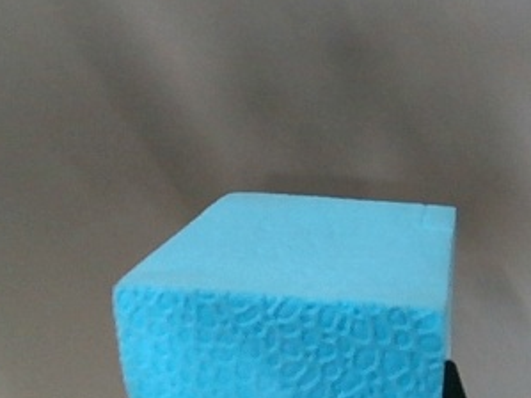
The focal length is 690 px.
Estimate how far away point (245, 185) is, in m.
0.22
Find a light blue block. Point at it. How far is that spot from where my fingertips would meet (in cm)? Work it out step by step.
Where the fingertips would meet: pixel (305, 390), depth ≈ 16.4 cm
Light blue block: pixel (285, 327), depth ≈ 11.9 cm
Ahead = object depth − fingertip depth = 11.9 − 16.4 = -4.5 cm
Right of the fingertips ≈ -0.1 cm
Down from the fingertips ≈ -2.7 cm
Straight-line distance = √(ahead² + right² + down²) = √((-4.5)² + (-0.1)² + (-2.7)²) = 5.2 cm
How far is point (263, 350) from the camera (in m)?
0.12
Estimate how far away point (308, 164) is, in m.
0.22
